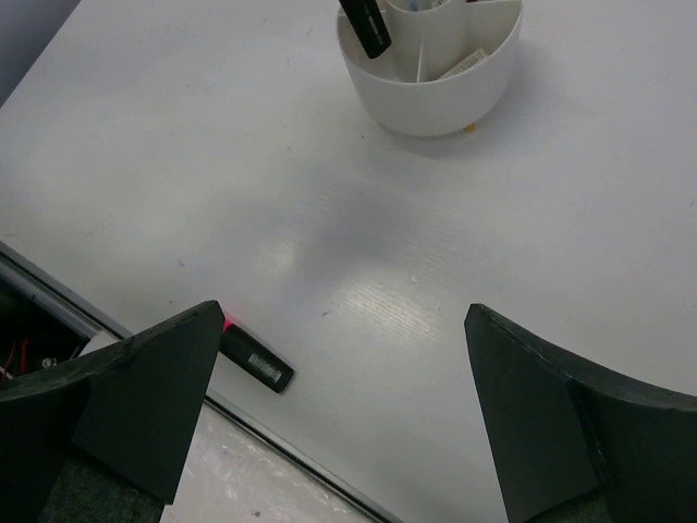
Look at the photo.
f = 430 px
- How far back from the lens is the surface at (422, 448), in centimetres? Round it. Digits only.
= 33
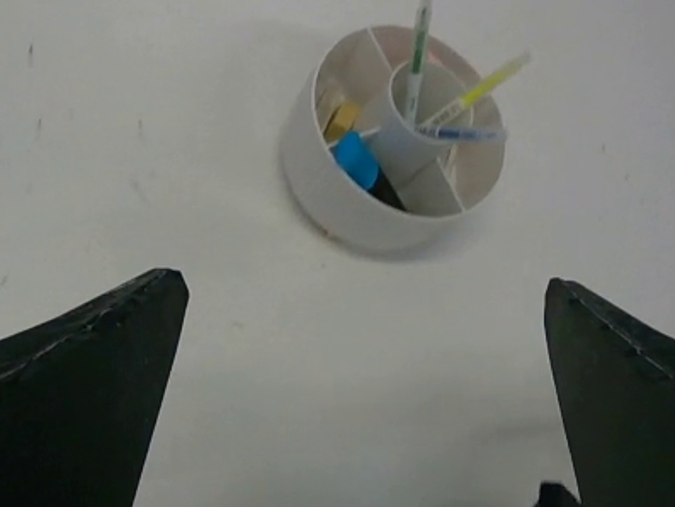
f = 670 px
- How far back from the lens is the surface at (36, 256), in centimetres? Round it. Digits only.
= 42
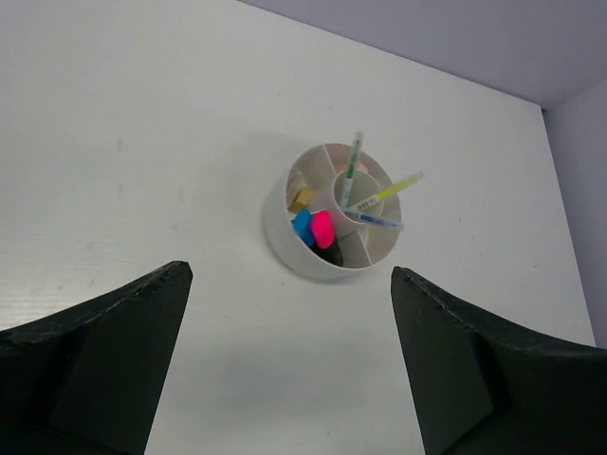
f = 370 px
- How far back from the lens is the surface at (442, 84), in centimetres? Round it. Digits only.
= 69
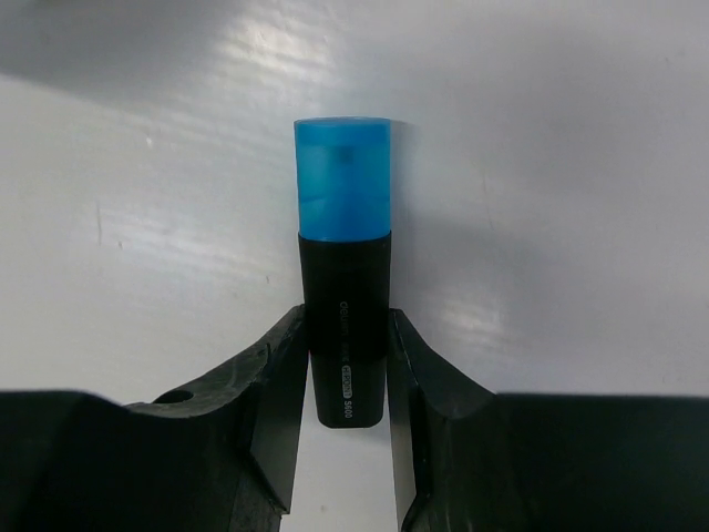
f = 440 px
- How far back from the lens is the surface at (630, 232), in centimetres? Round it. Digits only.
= 14
